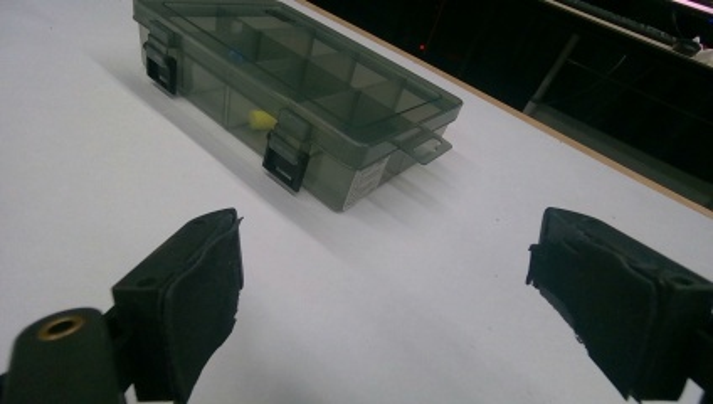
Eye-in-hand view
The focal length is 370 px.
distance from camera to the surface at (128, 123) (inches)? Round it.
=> Depth: 8 in.
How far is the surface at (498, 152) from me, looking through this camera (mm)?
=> I'd say 331 mm.
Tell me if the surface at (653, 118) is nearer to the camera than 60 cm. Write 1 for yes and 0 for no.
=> 0
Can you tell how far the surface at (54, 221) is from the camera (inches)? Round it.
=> About 6 in.
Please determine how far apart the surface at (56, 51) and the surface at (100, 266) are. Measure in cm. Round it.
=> About 20 cm.
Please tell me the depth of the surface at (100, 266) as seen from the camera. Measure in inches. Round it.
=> Depth: 6 in.
